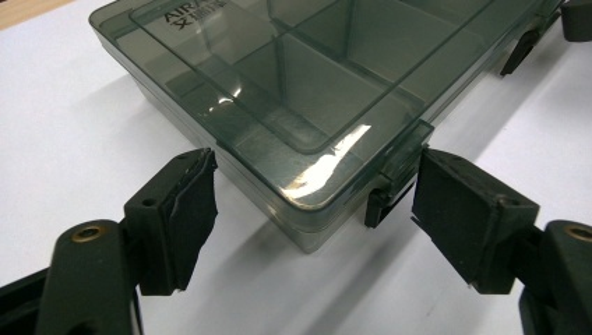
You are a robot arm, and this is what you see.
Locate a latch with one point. [390, 183]
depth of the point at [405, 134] The point at [405, 134] sits about 93 millimetres away.
